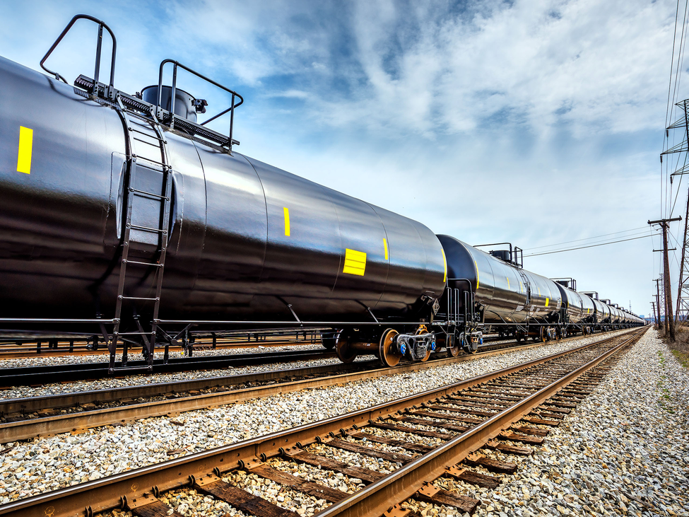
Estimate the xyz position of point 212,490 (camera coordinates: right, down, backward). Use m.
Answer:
(-1.00, 1.75, -3.08)

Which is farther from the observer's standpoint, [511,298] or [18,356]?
[511,298]

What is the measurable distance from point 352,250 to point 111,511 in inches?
226

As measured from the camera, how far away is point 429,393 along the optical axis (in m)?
6.34

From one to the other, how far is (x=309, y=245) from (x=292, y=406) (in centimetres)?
263

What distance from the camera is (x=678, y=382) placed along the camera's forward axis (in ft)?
31.7

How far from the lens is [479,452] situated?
4.24 meters

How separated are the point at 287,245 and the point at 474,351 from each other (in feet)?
30.3

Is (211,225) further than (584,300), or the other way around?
(584,300)

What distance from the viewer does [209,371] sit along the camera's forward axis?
8.43 meters

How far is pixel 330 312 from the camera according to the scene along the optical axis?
8.18 meters

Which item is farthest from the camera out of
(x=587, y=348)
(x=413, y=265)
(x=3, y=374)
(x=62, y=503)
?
(x=587, y=348)

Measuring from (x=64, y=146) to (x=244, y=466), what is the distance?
12.5 feet

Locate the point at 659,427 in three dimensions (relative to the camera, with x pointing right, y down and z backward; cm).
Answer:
(435, 233, -564)

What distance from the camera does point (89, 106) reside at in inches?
192

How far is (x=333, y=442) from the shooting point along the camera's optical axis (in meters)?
4.27

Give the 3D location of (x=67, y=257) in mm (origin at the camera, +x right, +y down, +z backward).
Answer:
(-3041, -8, -4488)

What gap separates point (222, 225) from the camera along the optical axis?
5.74 metres

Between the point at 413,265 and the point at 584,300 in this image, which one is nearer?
the point at 413,265

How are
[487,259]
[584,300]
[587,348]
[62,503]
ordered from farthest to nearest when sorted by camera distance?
1. [584,300]
2. [587,348]
3. [487,259]
4. [62,503]

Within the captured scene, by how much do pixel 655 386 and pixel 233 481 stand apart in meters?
9.61

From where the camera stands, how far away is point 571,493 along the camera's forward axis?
3.42 m

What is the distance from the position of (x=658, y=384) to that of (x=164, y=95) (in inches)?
463
